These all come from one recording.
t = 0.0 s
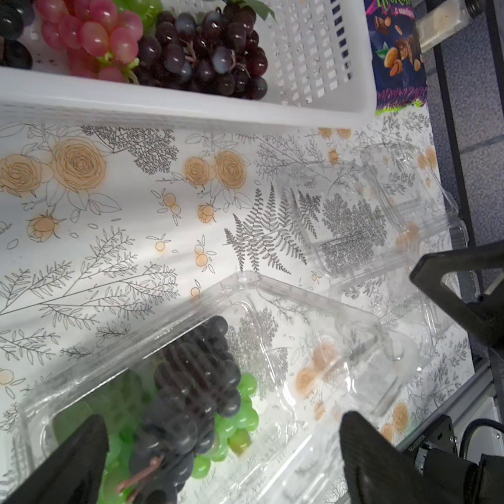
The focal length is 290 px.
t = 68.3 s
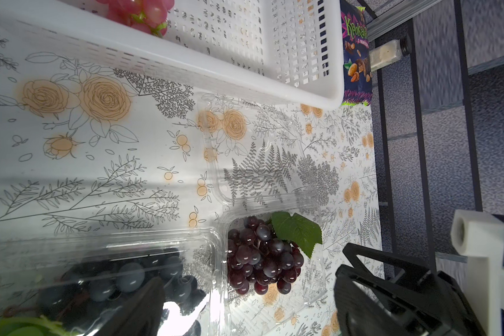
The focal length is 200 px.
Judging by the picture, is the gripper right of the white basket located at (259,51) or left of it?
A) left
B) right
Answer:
A)
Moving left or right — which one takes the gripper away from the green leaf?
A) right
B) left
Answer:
B)
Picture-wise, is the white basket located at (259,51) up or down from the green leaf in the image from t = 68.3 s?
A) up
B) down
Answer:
A)
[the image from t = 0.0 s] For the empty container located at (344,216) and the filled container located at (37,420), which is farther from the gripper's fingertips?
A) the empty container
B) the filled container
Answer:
A)
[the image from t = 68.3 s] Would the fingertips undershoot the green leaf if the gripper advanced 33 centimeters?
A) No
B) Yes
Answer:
A)
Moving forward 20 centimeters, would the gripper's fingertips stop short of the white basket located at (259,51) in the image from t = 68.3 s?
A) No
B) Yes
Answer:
B)
